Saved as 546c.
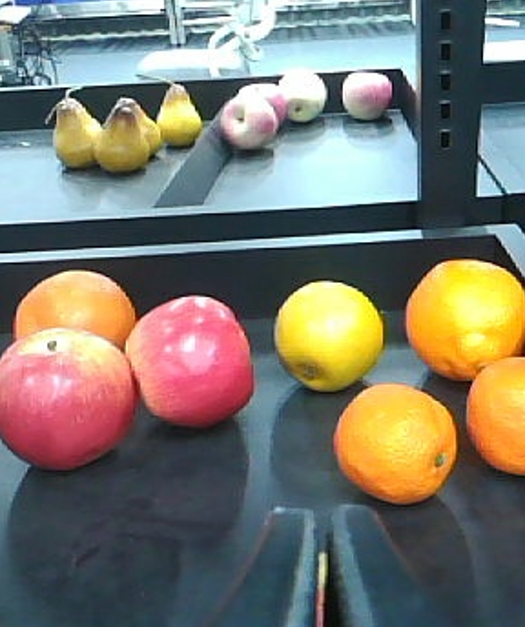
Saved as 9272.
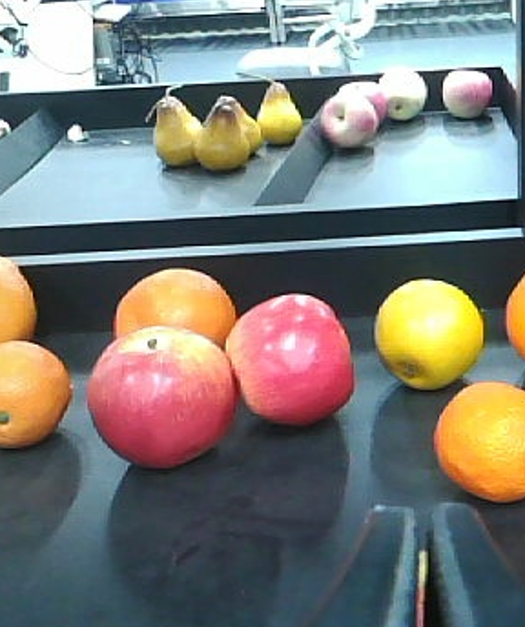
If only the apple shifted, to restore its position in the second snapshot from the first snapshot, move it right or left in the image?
right
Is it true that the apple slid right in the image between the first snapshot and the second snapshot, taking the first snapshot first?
yes
